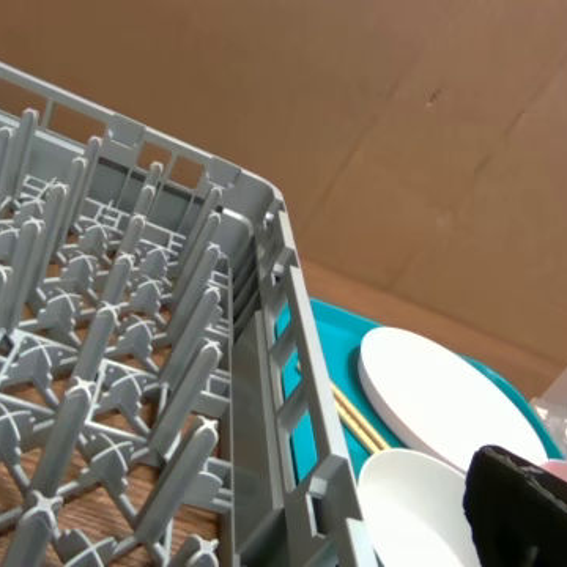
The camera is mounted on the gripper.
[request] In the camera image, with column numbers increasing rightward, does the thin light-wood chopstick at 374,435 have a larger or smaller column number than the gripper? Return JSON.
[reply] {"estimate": "larger"}
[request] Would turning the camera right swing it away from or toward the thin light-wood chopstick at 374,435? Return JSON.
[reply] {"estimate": "toward"}
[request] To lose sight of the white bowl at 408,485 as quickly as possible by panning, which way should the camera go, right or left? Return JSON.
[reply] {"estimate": "left"}
